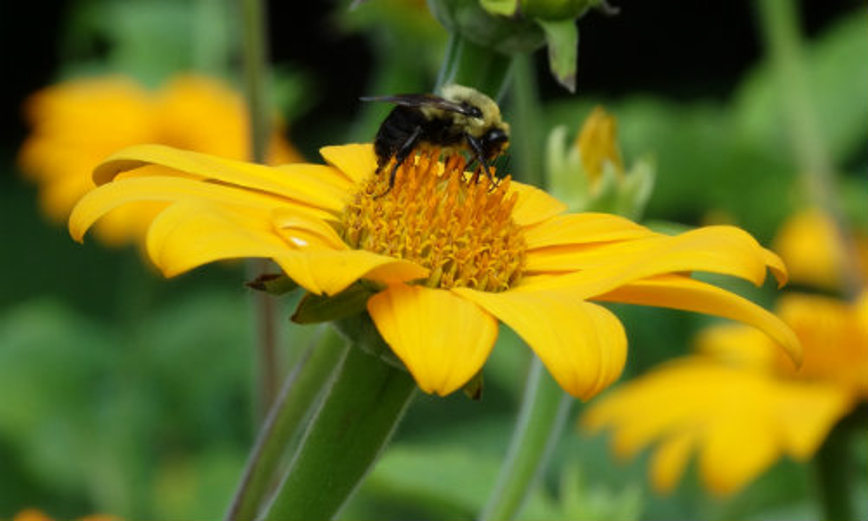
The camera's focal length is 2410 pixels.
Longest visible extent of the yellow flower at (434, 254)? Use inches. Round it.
Around 3 inches
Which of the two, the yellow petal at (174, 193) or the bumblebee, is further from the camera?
The bumblebee
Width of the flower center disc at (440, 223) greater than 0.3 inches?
Yes
